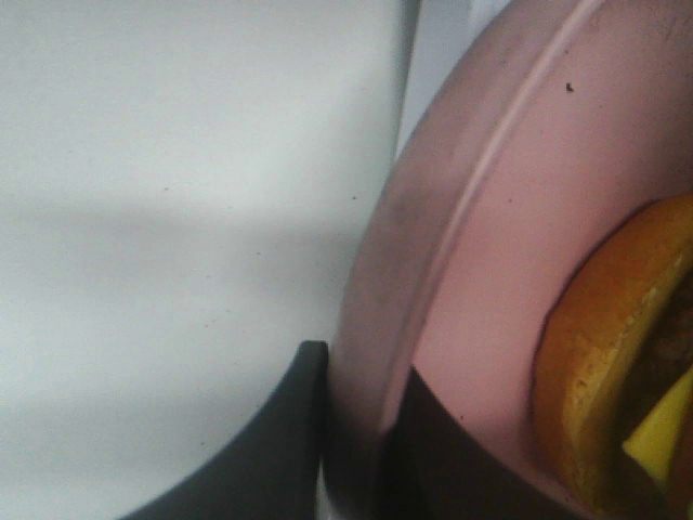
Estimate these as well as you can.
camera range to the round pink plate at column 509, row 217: 123 mm
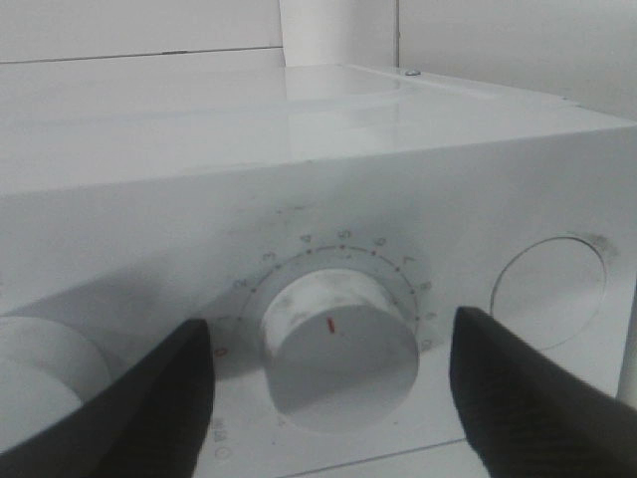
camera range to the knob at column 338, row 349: 96 mm
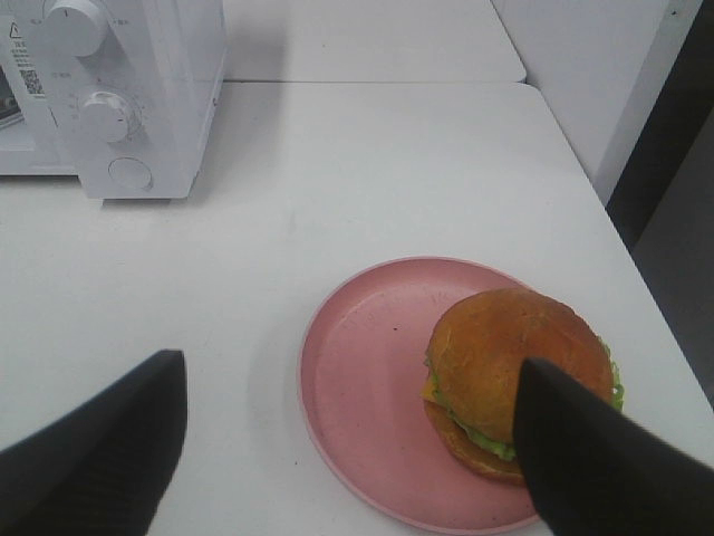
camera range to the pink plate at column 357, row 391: 390 mm
